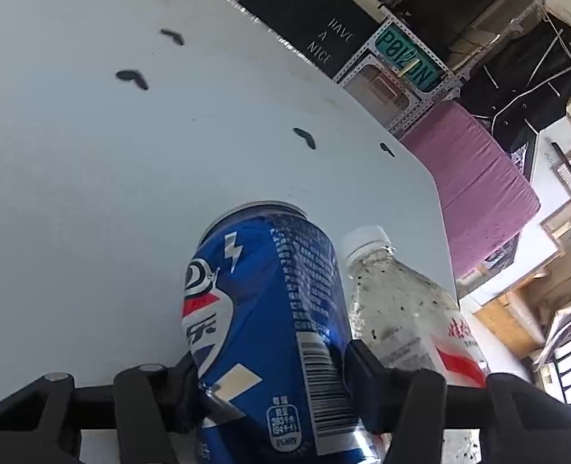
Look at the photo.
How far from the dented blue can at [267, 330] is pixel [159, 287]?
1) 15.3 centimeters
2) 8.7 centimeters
2) 8.7 centimeters
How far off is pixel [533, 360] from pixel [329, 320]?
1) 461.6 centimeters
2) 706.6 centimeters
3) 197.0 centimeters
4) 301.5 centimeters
4) 301.5 centimeters
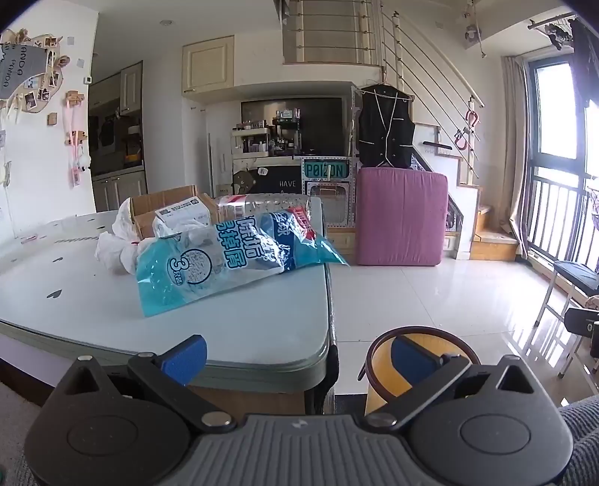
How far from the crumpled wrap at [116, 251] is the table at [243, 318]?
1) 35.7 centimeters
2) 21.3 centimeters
2) 21.3 centimeters
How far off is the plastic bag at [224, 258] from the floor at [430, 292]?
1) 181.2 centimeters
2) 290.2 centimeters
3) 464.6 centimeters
1) 181.2 centimeters
